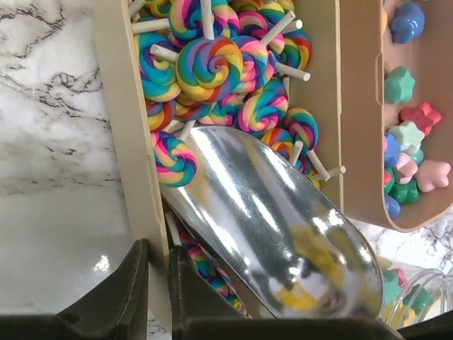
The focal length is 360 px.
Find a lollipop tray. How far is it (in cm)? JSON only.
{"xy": [317, 4], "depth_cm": 16.2}
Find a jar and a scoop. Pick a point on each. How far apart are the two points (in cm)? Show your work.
Jar: pixel (418, 295), depth ≈ 23.0 cm
Scoop: pixel (256, 213), depth ≈ 14.2 cm
Gap across the image ≈ 13.6 cm
Depth gap = 23.0 − 14.2 = 8.8 cm
Straight-line distance = √(gap across the image² + depth gap²) = √(13.6² + 8.8²) = 16.2 cm
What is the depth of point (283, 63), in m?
0.167
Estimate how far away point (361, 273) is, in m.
0.141
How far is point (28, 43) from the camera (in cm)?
13.8
